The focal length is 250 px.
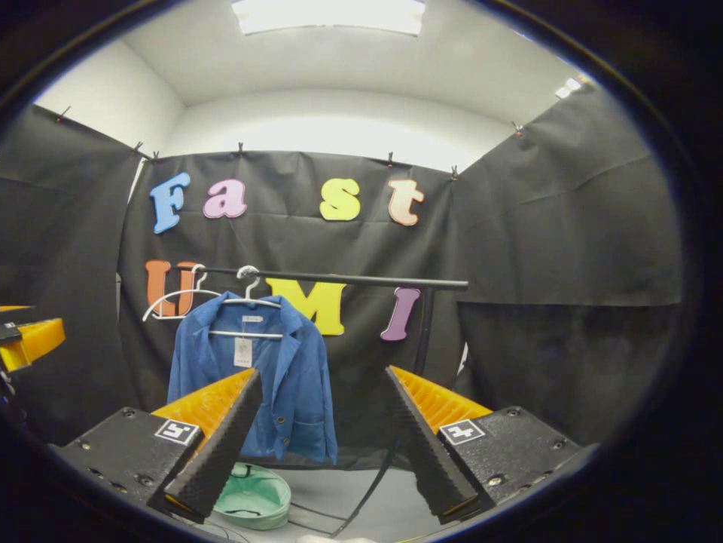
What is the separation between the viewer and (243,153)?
1027 mm

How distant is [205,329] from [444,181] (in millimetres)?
1412

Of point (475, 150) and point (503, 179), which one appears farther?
point (475, 150)

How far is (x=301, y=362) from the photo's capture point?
54.4cm

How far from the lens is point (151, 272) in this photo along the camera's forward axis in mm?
820

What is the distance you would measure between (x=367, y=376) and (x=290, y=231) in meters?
0.87

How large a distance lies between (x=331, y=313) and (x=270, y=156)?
952 millimetres

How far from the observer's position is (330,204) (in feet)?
3.69

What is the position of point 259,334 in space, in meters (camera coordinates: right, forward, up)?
(-0.254, 0.549, -0.182)

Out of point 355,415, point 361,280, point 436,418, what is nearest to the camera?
point 436,418

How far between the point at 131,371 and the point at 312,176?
1.51 meters

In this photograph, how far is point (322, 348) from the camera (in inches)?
22.83

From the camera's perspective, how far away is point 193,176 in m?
0.94

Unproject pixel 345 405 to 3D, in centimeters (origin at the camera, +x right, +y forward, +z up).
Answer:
(-5.4, 104.1, -76.1)

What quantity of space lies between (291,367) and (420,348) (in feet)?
1.05

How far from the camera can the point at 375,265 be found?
113.2 centimetres

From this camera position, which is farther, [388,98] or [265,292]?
[388,98]

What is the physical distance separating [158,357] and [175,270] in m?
0.49

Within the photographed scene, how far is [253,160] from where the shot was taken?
103.5 cm

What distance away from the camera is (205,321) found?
0.47m

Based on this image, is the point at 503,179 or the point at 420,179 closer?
the point at 503,179

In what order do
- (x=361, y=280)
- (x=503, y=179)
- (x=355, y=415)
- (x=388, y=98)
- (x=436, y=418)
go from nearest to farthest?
(x=436, y=418)
(x=361, y=280)
(x=503, y=179)
(x=355, y=415)
(x=388, y=98)

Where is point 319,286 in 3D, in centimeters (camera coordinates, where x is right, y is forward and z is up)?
(-18.1, 103.4, -7.3)
